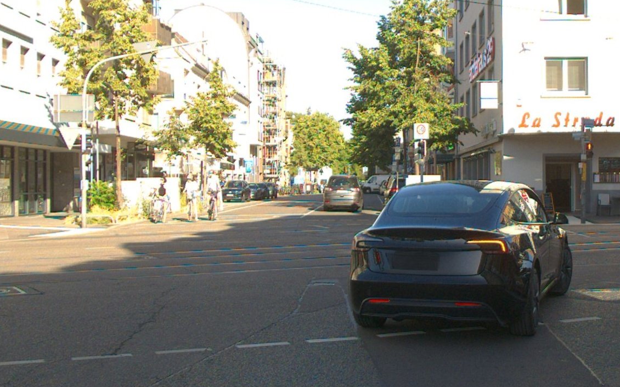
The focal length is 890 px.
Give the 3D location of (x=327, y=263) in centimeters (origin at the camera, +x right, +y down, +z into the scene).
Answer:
(30, 113, 1514)

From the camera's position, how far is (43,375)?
697 centimetres

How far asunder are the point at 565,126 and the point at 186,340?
99.6 ft

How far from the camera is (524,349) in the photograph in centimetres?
761

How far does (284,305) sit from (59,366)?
3547mm

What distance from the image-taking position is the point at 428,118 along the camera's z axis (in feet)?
128

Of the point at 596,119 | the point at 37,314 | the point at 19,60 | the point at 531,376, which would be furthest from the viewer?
the point at 19,60

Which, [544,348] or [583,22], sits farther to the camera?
[583,22]

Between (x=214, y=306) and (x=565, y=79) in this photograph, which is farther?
(x=565, y=79)

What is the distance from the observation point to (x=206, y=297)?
35.7ft

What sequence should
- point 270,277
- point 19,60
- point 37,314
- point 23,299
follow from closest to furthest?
point 37,314 < point 23,299 < point 270,277 < point 19,60

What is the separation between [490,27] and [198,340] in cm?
3471

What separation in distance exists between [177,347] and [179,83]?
204ft

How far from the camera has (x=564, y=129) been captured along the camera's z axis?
36031 millimetres

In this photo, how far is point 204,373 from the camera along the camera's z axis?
7.06 meters

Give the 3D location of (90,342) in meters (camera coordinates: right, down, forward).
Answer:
(-1.96, 1.27, 8.23)

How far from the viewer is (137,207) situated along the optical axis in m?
36.8

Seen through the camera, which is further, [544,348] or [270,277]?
[270,277]

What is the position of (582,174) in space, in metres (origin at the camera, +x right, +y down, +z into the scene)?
(11.99, -0.79, 38.12)

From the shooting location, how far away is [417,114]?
37948 mm

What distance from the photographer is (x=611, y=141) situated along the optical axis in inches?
1410

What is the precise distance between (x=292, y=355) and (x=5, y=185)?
30.8m

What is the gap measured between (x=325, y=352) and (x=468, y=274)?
4.62 ft
